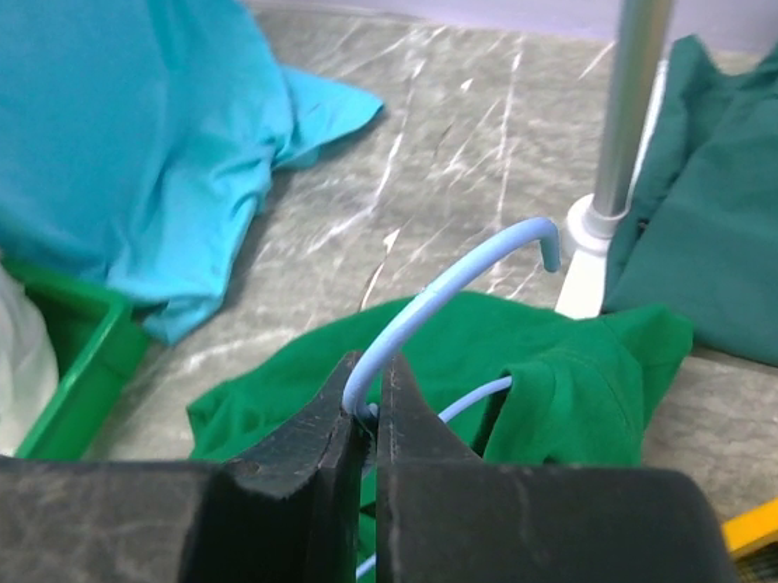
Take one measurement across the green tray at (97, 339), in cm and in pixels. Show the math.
Real span ≈ 13.1 cm
Edges: (75, 281), (85, 451)
Span in the image = √((85 - 75)² + (451 - 281)²) = 170 px
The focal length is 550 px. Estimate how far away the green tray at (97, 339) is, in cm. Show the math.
Distance from the camera = focal length · real span / span in the image = 550 · 13.1 / 170 = 42.4 cm
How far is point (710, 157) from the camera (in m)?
0.40
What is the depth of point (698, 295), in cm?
35.1
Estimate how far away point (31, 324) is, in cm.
44.4
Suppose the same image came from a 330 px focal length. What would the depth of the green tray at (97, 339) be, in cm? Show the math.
Distance from the camera = focal length · real span / span in the image = 330 · 13.1 / 170 = 25.4 cm
